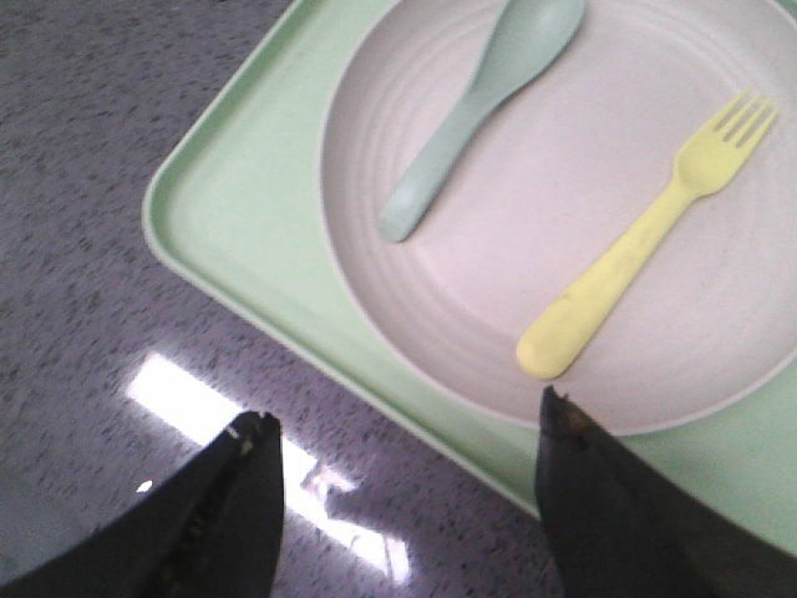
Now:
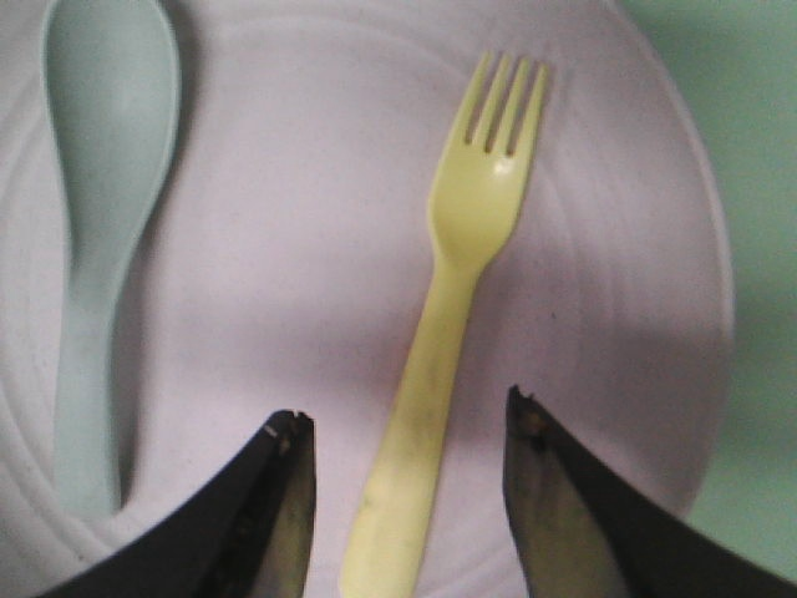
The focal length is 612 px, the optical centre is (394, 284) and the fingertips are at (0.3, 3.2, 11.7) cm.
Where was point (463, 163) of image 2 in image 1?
[710, 138]
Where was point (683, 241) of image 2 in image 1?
out of view
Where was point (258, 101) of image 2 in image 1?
[599, 67]
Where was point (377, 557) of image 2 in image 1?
[556, 333]
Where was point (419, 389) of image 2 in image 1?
[632, 241]
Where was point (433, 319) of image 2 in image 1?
[658, 208]
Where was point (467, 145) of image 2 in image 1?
[714, 132]
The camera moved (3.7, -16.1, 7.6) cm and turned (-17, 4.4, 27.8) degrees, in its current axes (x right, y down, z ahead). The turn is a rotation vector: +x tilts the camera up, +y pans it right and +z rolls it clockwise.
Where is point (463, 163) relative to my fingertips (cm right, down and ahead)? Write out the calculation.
In image 1: (710, 138)
Lens distortion: small
With the camera's turn undone = (710, 138) rotated by (17, -4.4, -27.8) degrees = (537, -205)
Disparity in y = -205 - 163 = -368 px
Pixels from centre = -205 - 284 = -489 px
Depth = (focal length * move down - pixels from centre * move ahead) / disparity = (612 * (-16.1) - (-489) * 7.6) / (-368) = (-9853.2 - (-3716.4)) / (-368) = -6136.8 / (-368) = 16.7 cm
Right of the camera = (x - centre x) * depth / focal length = (463 - 394) * 16.7 / 612 = 1.9 cm
Down from the camera = (y - centre y) * depth / focal length = (163 - 284) * 16.7 / 612 = -3.3 cm
From the fingertips = (right, down, depth) - fingertips = (1.9, -3.3, 16.7) - (0.3, 3.2, 11.7) = (1.6, -6.5, 5.0) cm
Would the fingertips close on that exact spot? no
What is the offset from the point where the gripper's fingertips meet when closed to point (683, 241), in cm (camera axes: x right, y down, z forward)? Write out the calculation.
In image 1: out of view, so can't triangulate
Depth ~ 16.5 cm
Right of the camera = (x - centre x) * depth / focal length = (683 - 394) * 16.5 / 612 = 7.8 cm
Down from the camera = (y - centre y) * depth / focal length = (241 - 284) * 16.5 / 612 = -1.2 cm
From the fingertips = (right, down, depth) - fingertips = (7.8, -1.2, 16.5) - (0.3, 3.2, 11.7) = (7.5, -4.4, 4.8) cm
Would the fingertips close on that exact spot? no
